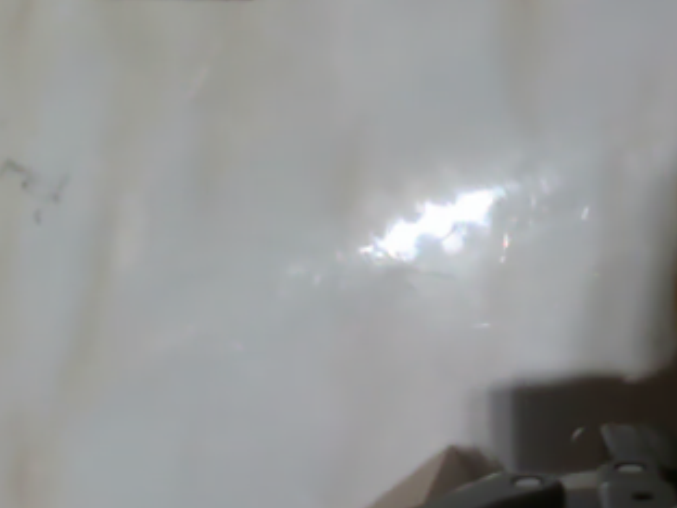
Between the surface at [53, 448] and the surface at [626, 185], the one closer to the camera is the surface at [626, 185].
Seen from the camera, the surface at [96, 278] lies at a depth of 294 millimeters.
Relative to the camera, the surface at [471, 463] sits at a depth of 270 millimeters.
